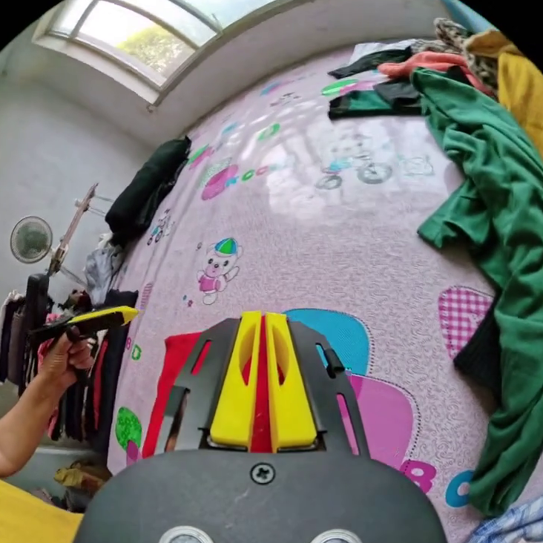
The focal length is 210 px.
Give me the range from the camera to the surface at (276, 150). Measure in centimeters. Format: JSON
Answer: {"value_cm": 53.5}
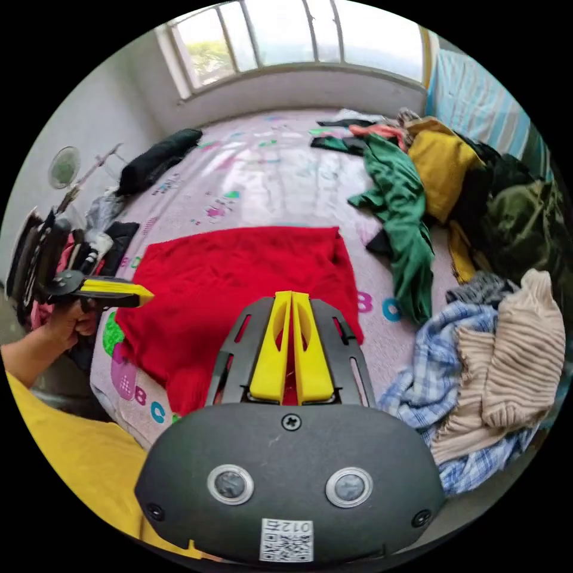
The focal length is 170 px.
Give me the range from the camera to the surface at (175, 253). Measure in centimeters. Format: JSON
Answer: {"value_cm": 32.5}
